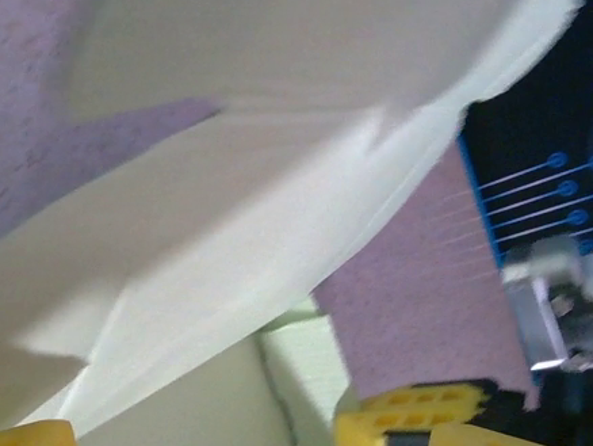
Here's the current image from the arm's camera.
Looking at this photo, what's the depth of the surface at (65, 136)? Its depth is about 21.4 cm.
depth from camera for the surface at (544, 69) 69.3 cm or so.
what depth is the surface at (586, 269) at The depth is 17.6 cm.
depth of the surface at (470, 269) That's 57.5 cm.
